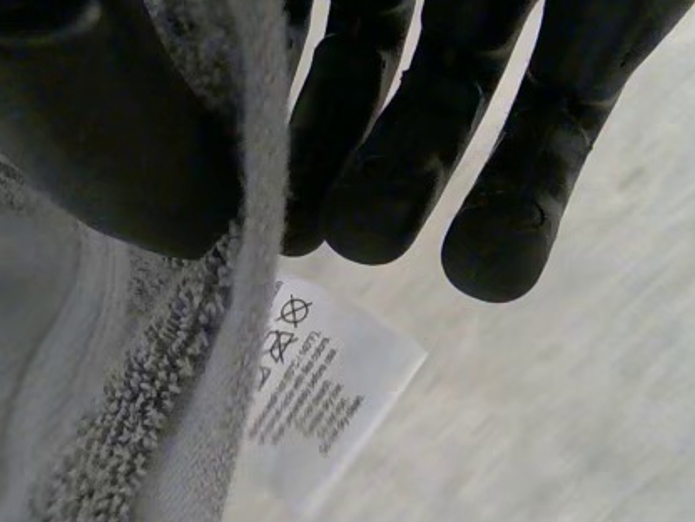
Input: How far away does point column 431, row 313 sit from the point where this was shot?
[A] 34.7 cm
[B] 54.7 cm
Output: [B] 54.7 cm
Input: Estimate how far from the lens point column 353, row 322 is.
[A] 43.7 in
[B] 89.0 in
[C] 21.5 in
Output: [C] 21.5 in
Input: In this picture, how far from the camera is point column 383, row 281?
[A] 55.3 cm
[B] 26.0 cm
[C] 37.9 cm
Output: [A] 55.3 cm
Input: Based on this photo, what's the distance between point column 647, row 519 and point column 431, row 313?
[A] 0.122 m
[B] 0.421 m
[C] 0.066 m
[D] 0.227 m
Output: [D] 0.227 m
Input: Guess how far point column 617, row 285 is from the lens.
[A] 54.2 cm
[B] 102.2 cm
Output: [A] 54.2 cm
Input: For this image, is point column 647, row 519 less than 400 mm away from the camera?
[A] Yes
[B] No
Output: [B] No
